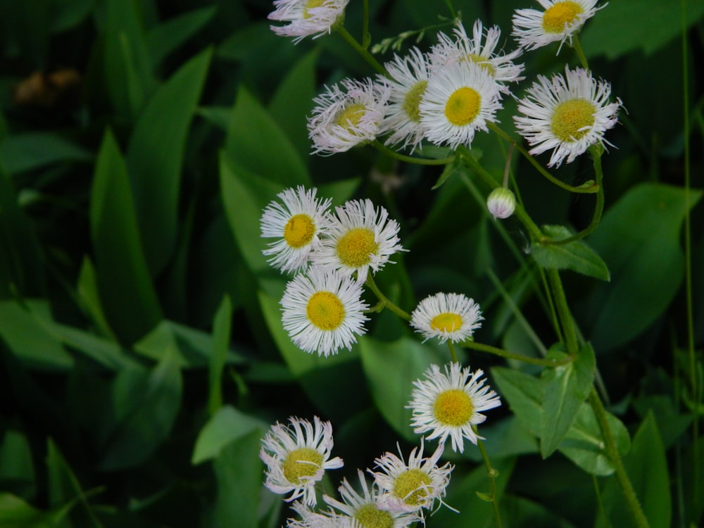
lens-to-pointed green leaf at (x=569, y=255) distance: 26.8 cm
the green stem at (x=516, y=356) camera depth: 25.8 cm
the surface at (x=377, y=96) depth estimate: 26.3 cm
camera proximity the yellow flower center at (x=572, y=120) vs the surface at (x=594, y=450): the yellow flower center at (x=572, y=120)
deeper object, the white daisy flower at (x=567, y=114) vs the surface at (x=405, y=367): the surface at (x=405, y=367)
